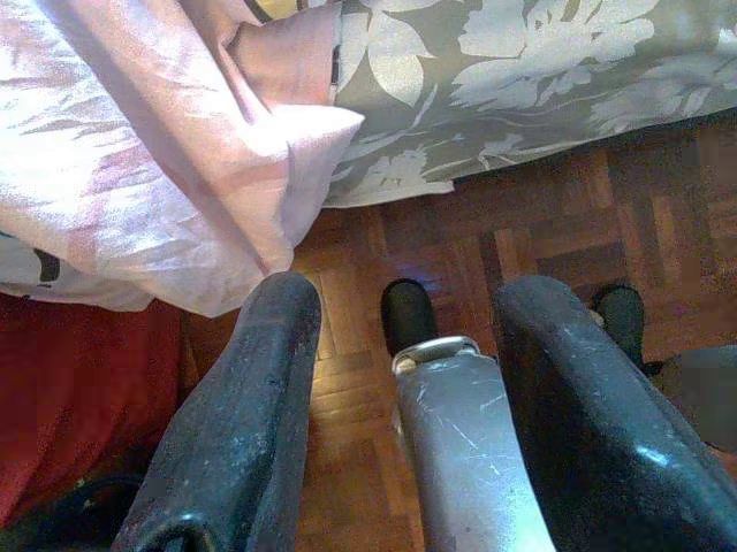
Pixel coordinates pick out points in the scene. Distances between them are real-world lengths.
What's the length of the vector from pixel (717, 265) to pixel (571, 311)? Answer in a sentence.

Measured point to point, pixel (717, 265) and pixel (571, 311) are 75.9 centimetres apart.

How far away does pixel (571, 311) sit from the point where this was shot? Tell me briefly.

Pixel (571, 311) lies at roughly 8.1 centimetres from the camera.

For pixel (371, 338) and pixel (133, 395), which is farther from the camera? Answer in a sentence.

Between pixel (371, 338) and pixel (133, 395), the more distant from the lens is pixel (371, 338).

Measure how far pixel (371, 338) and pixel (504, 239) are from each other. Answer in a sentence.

The vector from pixel (371, 338) to pixel (504, 239) has a length of 24.4 centimetres.

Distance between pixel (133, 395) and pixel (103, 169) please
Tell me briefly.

The estimated distance from pixel (103, 169) to pixel (133, 395) is 44.6 centimetres.

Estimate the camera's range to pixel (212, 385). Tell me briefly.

The camera is separated from pixel (212, 385) by 6.5 centimetres.

